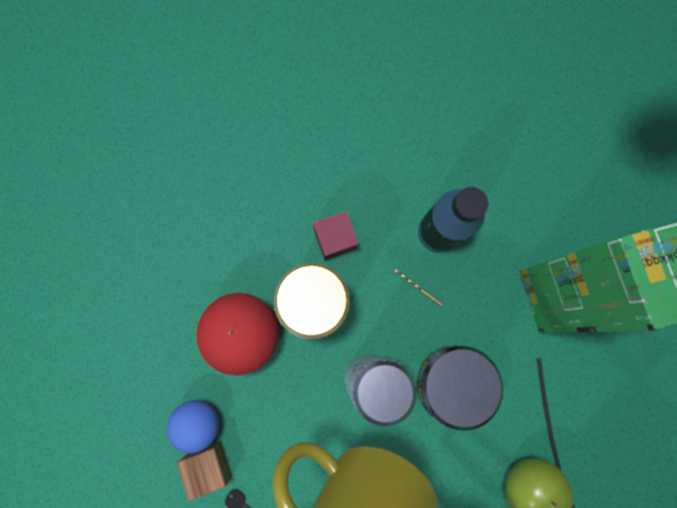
the can located at (381, 389) or the block located at (204, 471) in front = the can
point (188, 354) to the bottle located at (453, 219) depth separation = 70 millimetres
the cube located at (335, 236) z-depth = 514 millimetres
point (555, 448) distance from lens = 518 millimetres
depth to point (102, 375) = 517 millimetres
distance camera to point (432, 481) = 512 millimetres
point (227, 502) distance from lens = 498 millimetres
